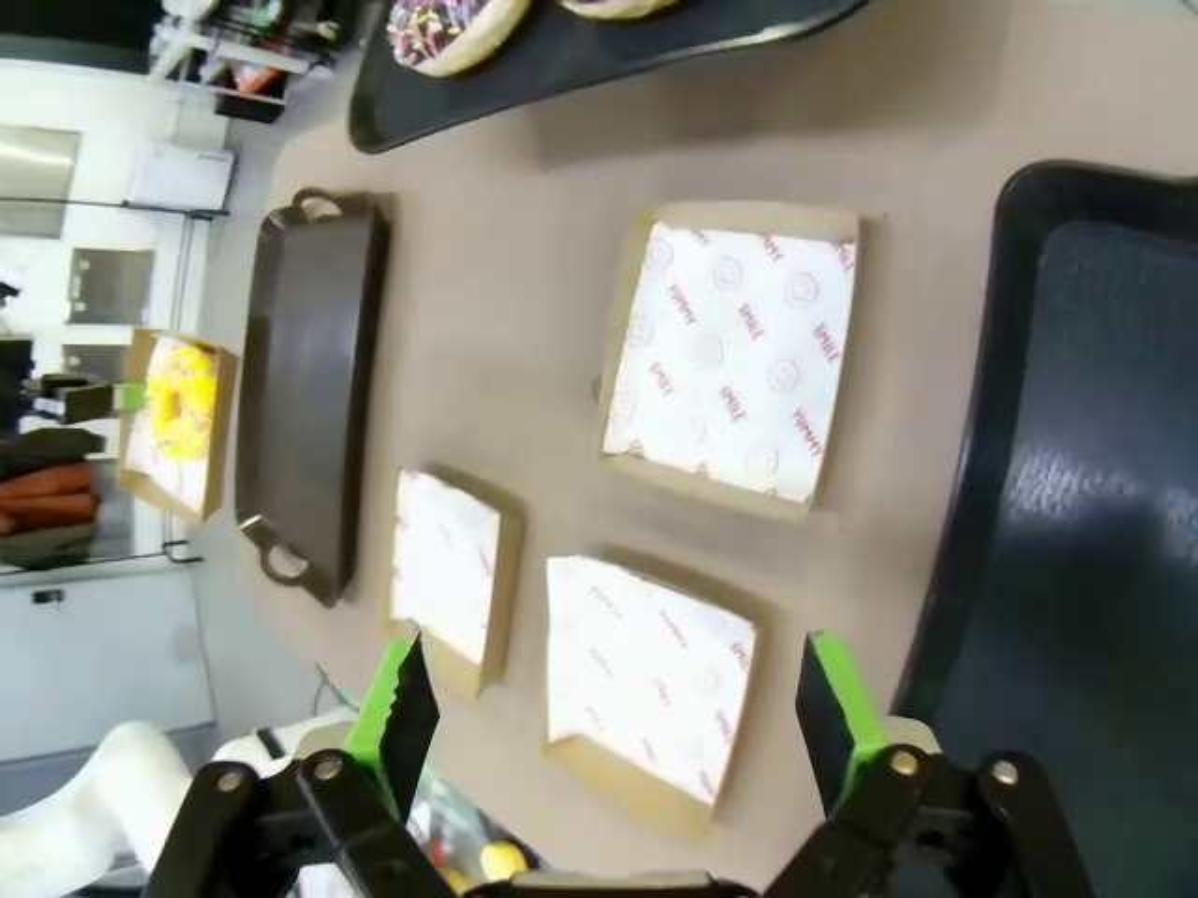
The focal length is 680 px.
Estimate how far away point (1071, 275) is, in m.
0.238
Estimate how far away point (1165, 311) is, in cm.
21.0
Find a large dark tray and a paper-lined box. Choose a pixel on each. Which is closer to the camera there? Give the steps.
Large dark tray: pixel (1054, 653), depth ≈ 24.6 cm
Paper-lined box: pixel (734, 290), depth ≈ 35.0 cm
Comparison: 24.6 < 35.0
Closer to the camera: large dark tray
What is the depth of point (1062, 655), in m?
0.244
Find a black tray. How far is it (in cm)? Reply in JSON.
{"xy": [319, 266], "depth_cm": 64.0}
